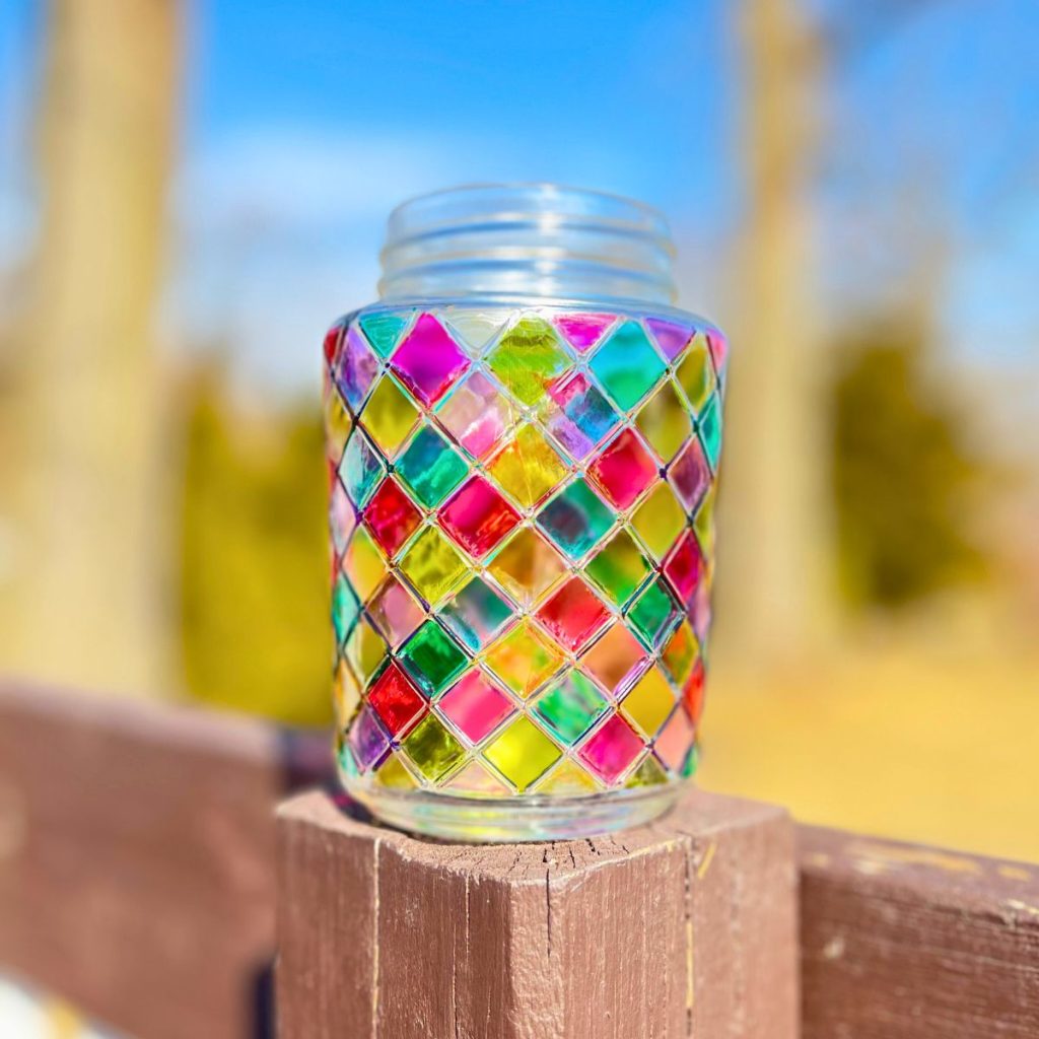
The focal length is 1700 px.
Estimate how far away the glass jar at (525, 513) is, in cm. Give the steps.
Edges: (525, 183), (525, 843)
Real size ≈ 13.5 cm
Size in pixels = 843 − 183 = 660 px
Distance from the camera = focal length × real size / size in pixels = 1700 × 13.5 / 660 = 34.8 cm
